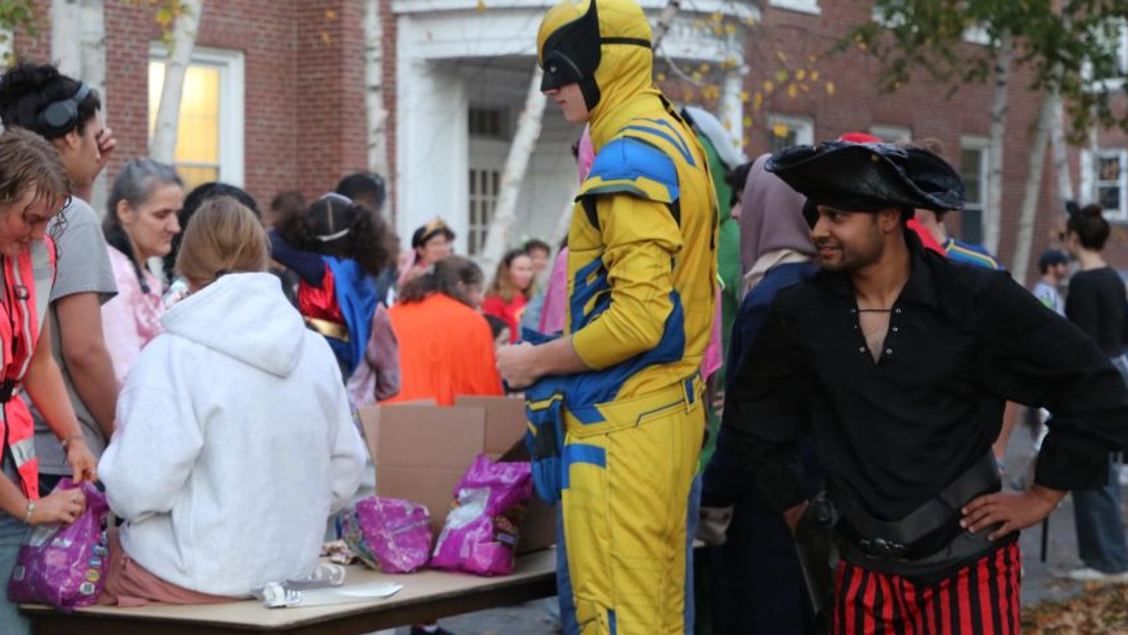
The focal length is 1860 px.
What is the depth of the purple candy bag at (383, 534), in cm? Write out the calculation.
Endpoints: (343, 534), (434, 534)
True size ~ 29.5 cm
Apparent size = 434 - 343 = 91 px
Depth = focal length * true size / apparent size = 1860 * 29.5 / 91 = 603.0 cm
